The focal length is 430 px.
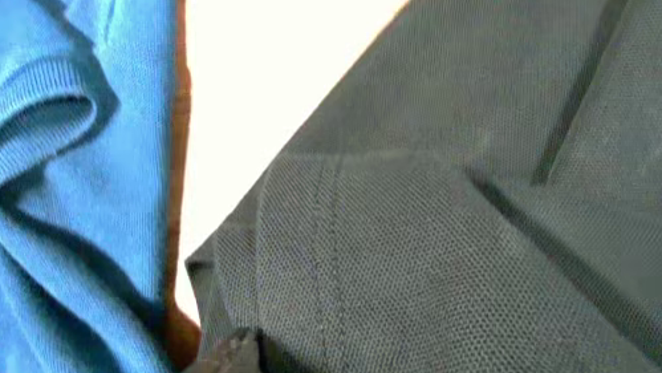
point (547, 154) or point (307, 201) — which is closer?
point (307, 201)

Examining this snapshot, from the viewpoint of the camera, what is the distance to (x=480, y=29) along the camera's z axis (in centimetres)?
13.4

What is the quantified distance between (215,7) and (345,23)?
55 mm

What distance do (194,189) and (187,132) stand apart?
2.3 centimetres

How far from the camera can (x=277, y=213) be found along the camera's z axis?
9.7 centimetres

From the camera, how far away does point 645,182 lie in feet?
0.378

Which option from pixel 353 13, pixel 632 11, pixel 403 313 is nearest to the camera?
pixel 403 313

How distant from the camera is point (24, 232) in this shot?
0.161 metres

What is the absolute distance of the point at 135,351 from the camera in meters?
0.142

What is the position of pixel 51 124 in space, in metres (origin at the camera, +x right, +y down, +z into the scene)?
(-0.102, -0.023, 0.166)

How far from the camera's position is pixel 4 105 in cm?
16.1

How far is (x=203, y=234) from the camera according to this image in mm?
163

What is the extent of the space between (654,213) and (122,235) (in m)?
0.173

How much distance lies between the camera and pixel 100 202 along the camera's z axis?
16.5cm

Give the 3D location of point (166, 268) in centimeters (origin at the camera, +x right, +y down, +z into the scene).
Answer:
(-6.1, 3.1, 16.4)

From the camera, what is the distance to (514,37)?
13.1cm

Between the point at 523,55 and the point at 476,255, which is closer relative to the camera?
the point at 476,255

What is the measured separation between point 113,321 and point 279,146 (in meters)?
0.081

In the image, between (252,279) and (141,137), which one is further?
(141,137)

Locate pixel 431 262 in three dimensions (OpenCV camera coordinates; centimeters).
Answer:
(2.0, 1.5, 8.2)

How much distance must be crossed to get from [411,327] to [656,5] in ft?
0.402

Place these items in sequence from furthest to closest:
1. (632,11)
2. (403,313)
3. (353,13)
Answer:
(353,13), (632,11), (403,313)

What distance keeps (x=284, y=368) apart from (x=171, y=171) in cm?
10.8
